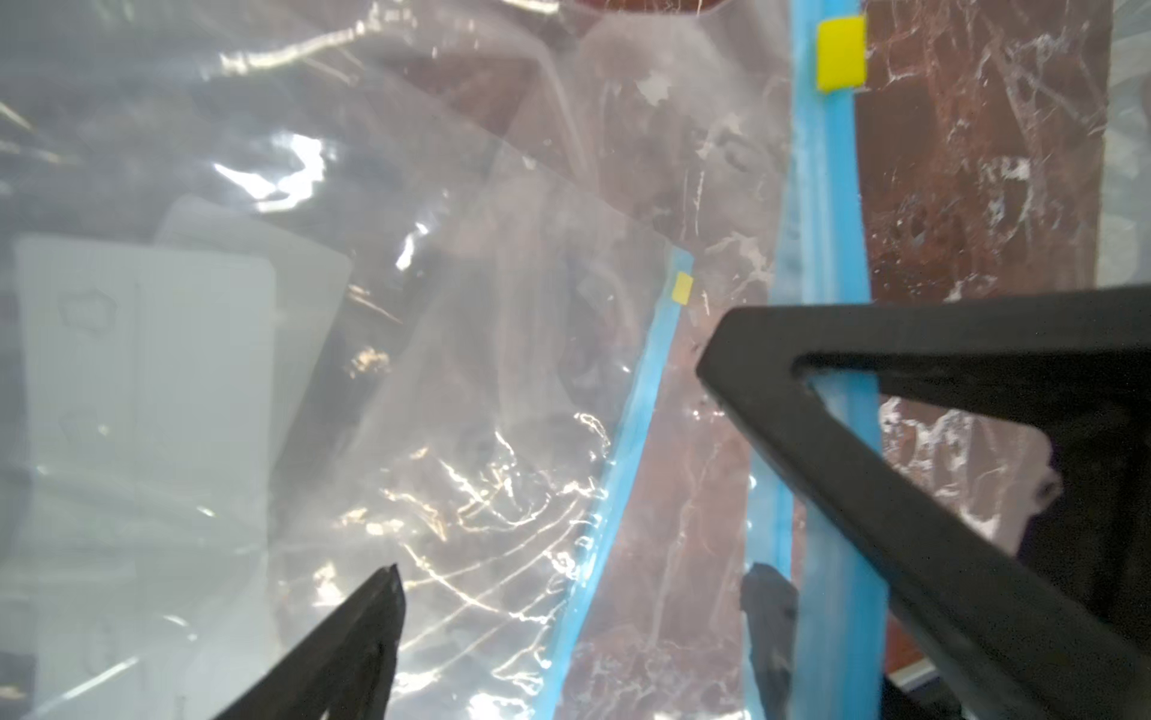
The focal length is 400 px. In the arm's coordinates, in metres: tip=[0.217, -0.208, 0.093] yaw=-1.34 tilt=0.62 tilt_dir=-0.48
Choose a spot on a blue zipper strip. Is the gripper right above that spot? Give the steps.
Blue zipper strip: pixel (617, 481)
Going straight down, the gripper lands at: (491, 482)
Gap right in the picture ≈ 0.062 m
Gap up in the picture ≈ -0.007 m
Picture right, in the arm's axes = (cos(yaw), sin(yaw)) = (cos(-1.34), sin(-1.34)) = (0.229, -0.973)
Picture up, in the arm's axes = (-sin(yaw), cos(yaw)) = (0.973, 0.229)
Move = gap right × picture right + gap up × picture up = 0.062 × (0.229, -0.973) + (-0.007) × (0.973, 0.229) = (0.007, -0.062) m
Target = tip + move = (0.217, -0.208) + (0.007, -0.062) = (0.224, -0.270) m
Length of the move = √(0.007² + (-0.062)²) = 0.062 m
Lined up (within 0.02 m)? 0.062 ≥ 0.02, so no
